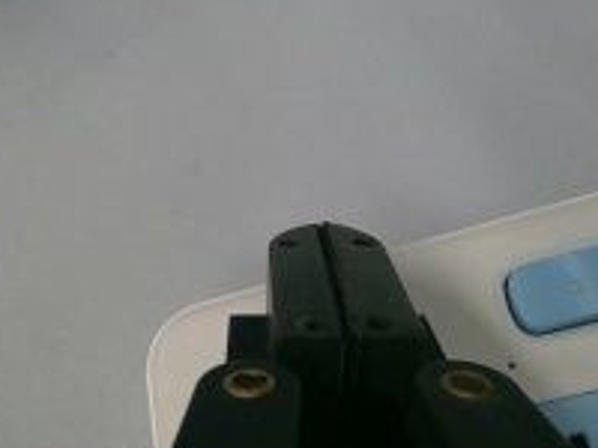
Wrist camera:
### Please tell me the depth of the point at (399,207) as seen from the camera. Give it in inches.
6 inches.

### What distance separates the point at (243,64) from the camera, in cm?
18 centimetres.

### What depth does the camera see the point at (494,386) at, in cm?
7 centimetres.

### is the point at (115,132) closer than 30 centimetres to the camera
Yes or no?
Yes.

